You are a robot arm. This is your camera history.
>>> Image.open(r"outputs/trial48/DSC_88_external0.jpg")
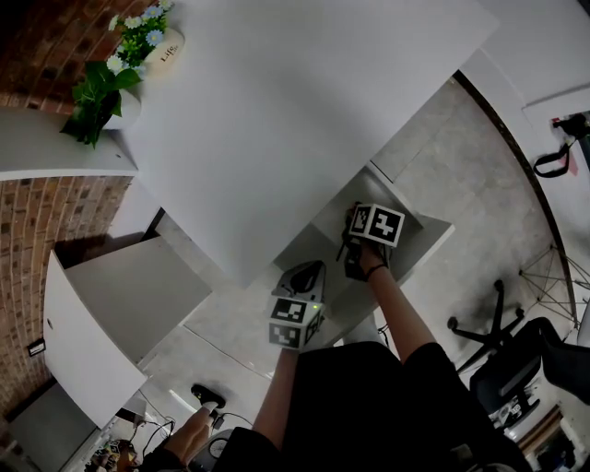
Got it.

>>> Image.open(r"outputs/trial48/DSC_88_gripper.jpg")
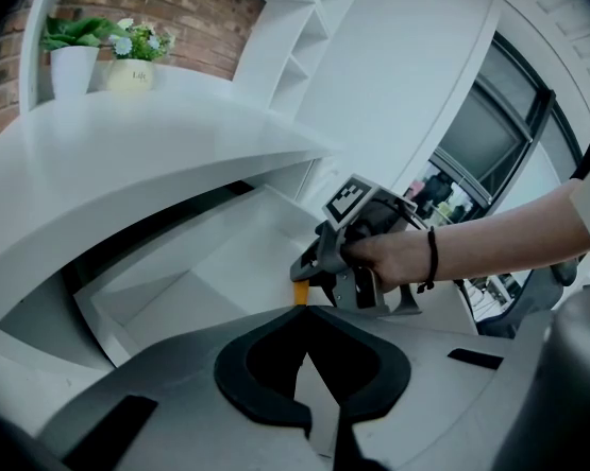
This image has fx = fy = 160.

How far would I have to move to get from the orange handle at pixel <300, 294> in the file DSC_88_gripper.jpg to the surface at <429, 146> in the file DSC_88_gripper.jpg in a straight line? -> 125.8 cm
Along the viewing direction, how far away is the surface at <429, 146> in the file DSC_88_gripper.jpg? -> 79.3 cm
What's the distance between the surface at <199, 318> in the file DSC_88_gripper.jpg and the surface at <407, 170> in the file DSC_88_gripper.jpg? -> 130.8 cm
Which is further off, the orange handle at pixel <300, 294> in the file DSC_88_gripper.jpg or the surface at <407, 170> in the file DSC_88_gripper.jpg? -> The surface at <407, 170> in the file DSC_88_gripper.jpg
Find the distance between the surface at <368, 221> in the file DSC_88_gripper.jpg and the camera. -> 18.9 cm
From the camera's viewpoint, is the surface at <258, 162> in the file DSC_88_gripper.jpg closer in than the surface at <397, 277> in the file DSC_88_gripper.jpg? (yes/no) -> Yes
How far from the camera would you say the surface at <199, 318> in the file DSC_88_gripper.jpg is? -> 18.5 cm
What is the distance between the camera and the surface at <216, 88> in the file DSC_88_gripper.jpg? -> 48.3 cm
